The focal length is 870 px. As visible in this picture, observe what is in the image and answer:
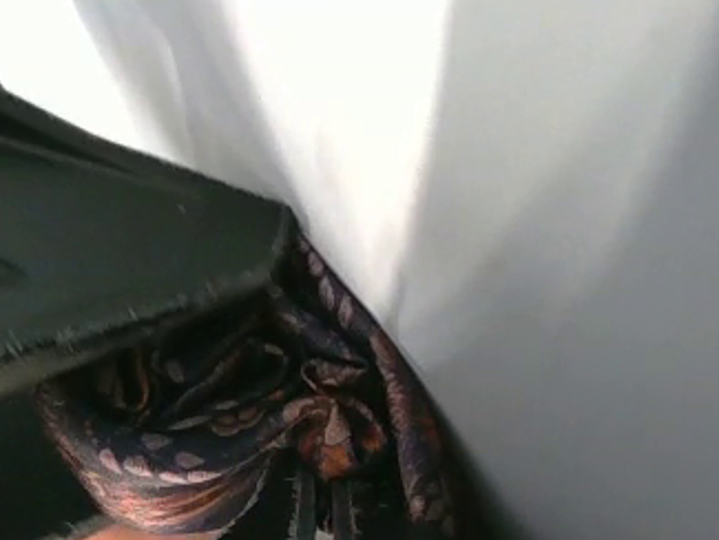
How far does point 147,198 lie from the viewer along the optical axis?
0.12m

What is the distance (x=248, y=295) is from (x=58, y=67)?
15.6 cm

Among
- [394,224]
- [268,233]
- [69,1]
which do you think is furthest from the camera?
[69,1]

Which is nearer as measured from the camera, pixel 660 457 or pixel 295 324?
pixel 660 457

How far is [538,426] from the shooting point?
0.10 meters

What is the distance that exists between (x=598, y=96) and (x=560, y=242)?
1.6 centimetres

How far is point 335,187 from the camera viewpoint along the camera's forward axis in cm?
11.0

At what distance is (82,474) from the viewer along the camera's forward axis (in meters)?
0.13

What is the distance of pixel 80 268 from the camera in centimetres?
11.3

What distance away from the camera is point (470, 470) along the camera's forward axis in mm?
125

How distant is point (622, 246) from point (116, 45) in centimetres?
13.2

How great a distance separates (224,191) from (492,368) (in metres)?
0.05

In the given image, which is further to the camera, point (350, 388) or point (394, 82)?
point (350, 388)

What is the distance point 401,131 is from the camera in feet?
0.28

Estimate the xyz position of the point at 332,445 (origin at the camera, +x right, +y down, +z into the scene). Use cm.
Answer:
(-0.4, 2.5, 12.2)

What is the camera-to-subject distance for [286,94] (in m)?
0.11

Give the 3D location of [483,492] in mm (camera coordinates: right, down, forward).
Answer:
(18, 33, 125)

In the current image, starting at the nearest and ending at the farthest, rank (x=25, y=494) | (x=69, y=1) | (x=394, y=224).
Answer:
1. (x=394, y=224)
2. (x=25, y=494)
3. (x=69, y=1)

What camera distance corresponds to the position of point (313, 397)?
12.6 cm

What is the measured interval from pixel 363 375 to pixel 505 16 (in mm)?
71

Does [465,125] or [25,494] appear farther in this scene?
[25,494]

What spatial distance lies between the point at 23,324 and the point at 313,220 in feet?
0.14

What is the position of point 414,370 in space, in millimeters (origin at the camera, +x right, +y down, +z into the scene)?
(8, 14, 122)
